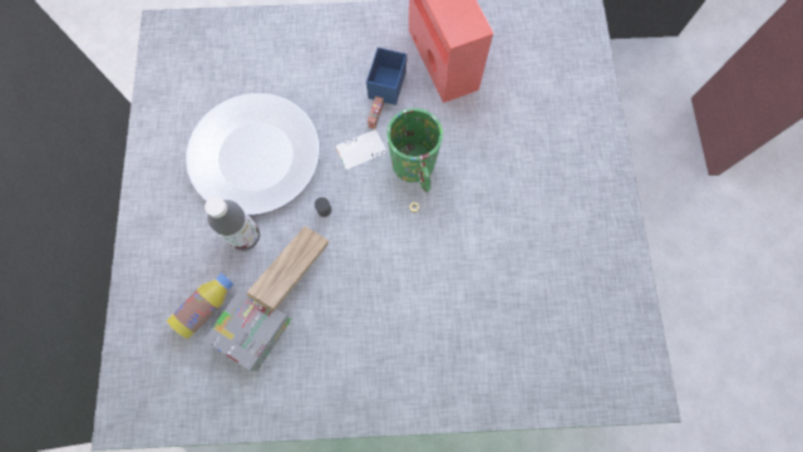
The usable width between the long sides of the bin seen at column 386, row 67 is 55 millimeters.
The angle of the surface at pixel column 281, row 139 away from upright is 89°.
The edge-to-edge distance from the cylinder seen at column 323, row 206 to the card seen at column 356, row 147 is 78 millimeters.
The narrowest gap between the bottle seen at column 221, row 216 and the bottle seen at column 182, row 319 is 51 millimeters.
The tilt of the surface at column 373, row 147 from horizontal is 0°.
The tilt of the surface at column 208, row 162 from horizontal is 20°.
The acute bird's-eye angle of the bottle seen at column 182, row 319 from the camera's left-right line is 49°.
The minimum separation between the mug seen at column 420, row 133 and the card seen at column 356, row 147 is 14 millimeters.
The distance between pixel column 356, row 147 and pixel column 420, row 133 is 131 millimeters.
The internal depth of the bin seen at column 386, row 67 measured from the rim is 59 millimeters.
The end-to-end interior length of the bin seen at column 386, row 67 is 76 millimeters.
